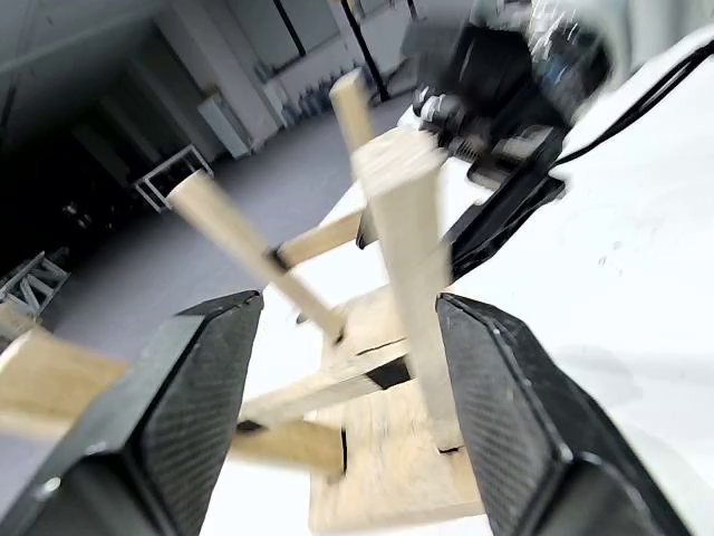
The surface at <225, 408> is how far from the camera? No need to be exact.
8 cm
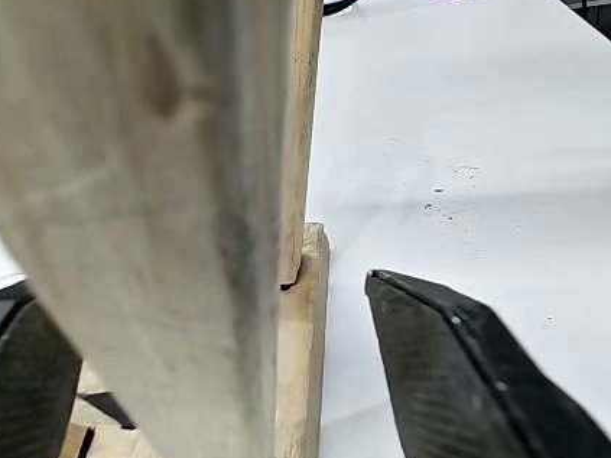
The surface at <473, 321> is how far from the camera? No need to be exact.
7 cm
